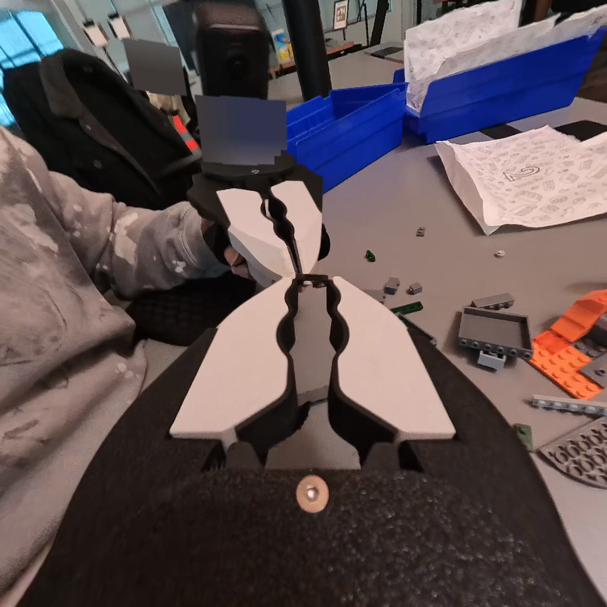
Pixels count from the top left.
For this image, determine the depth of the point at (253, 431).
Seen from the camera, the point at (253, 431) lies at a depth of 2.7in.
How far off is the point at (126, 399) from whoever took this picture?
Along the camera's viewing axis, the point at (126, 399) is 10.5in out.
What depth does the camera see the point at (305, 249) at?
Along the camera's viewing axis, the point at (305, 249) is 6.1in out.
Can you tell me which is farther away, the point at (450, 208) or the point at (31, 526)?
Of the point at (450, 208) and the point at (31, 526), the one farther from the camera is the point at (450, 208).
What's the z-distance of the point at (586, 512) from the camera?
As far as I can tell, the point at (586, 512) is 5.7in from the camera.
